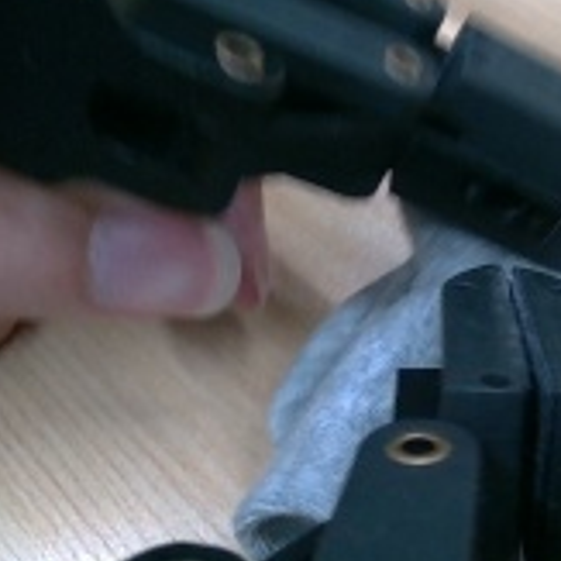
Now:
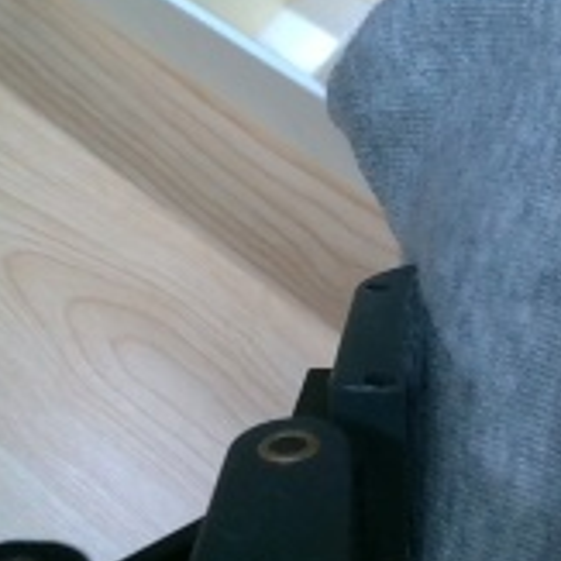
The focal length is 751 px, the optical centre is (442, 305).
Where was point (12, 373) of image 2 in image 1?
hidden
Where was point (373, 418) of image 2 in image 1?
on the gripper
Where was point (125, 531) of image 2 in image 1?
out of view
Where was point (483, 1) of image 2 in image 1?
moved
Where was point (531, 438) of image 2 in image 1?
out of view
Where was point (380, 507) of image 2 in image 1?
on the gripper
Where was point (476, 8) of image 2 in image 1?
moved
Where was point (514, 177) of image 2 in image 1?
moved
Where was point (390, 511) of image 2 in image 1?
on the gripper
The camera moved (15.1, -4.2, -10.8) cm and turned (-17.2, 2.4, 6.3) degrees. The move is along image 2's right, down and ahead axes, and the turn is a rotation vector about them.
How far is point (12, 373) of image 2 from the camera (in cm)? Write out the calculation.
Same point in image 1: hidden, so can't triangulate
Depth ~ 23.8 cm
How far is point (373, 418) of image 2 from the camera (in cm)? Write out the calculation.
Same point in image 1: it moves with the camera, so can't triangulate
Depth ~ 7.3 cm
